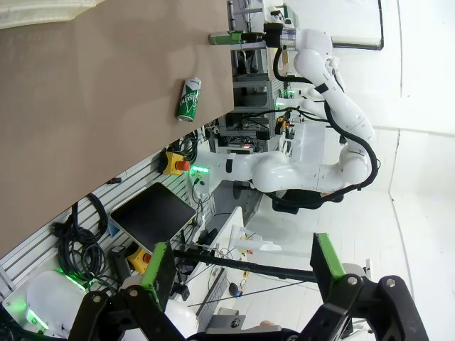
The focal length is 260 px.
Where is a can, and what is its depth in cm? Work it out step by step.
Position in the image: (190, 99)
Edges: (179, 97), (198, 101)
Span in pixels = √((198 - 179)² + (101 - 97)²) = 19 px
Physical span ≈ 5.8 cm
Depth = focal length · physical span / span in pixels = 260 · 5.8 / 19 = 79.4 cm
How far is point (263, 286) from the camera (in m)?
2.787
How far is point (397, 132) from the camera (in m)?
3.866
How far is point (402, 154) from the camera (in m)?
3.991
